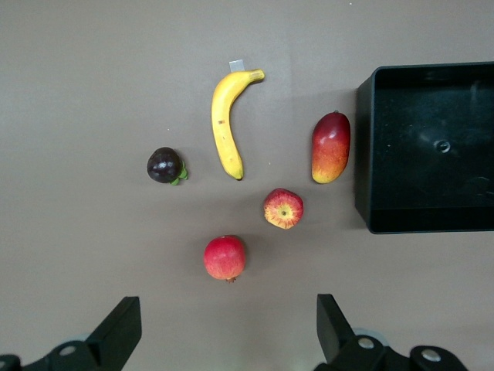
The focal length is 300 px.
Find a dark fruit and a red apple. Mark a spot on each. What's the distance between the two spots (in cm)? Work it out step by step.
Dark fruit: pixel (165, 164), depth ≈ 50.5 cm
Red apple: pixel (283, 205), depth ≈ 50.6 cm
Offset across the image ≈ 21.1 cm
Depth offset = 50.6 - 50.5 = 0.1 cm
Straight-line distance = √(offset across the image² + depth offset²) = √(21.1² + 0.1²) = 21.1 cm
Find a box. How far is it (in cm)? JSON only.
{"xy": [424, 125], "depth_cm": 52.8}
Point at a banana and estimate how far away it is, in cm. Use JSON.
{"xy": [235, 81], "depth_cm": 49.3}
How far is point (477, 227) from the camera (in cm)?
46.3
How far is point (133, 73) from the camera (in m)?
0.52
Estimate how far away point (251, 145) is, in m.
0.55
